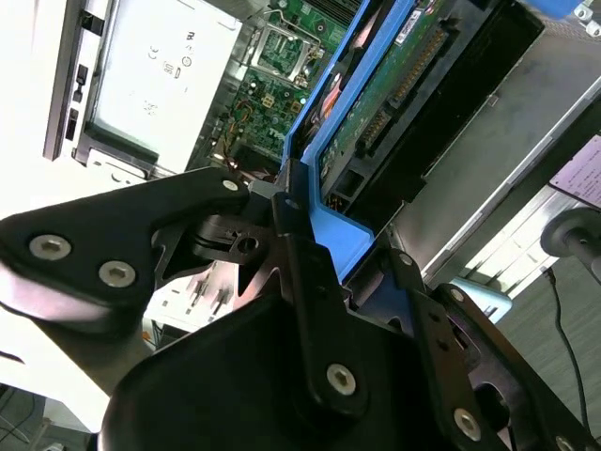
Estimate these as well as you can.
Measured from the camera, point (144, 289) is 6.7cm away.
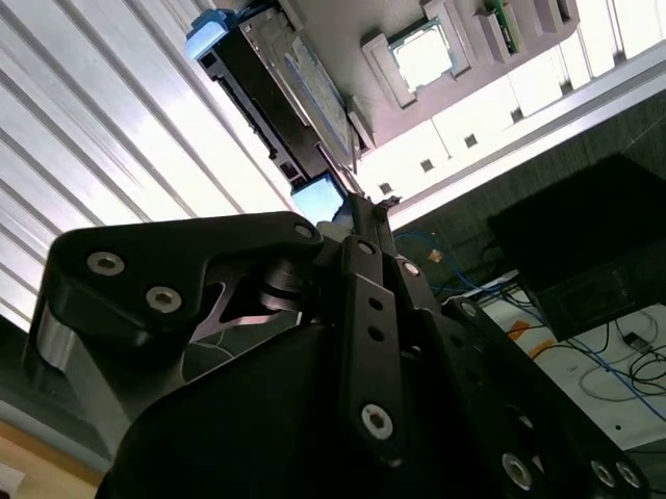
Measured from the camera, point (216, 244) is 9.3cm away.
